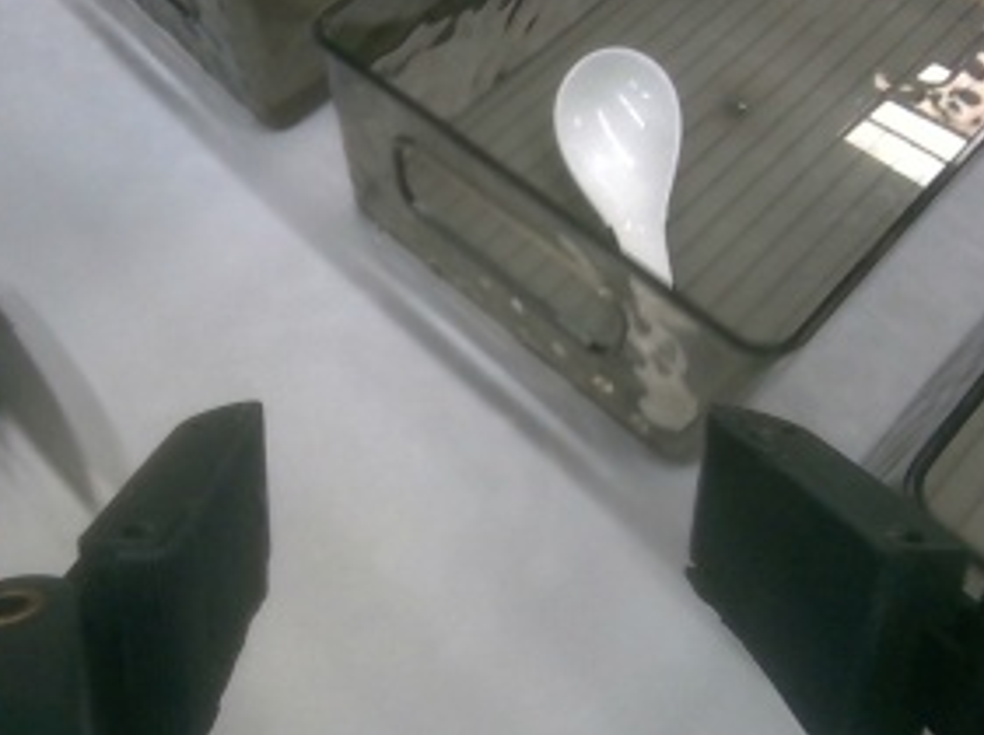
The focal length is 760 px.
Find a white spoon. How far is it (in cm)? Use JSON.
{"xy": [618, 110], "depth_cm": 26.1}
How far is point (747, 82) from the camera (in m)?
0.287
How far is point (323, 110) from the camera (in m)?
0.299
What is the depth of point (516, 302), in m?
0.231
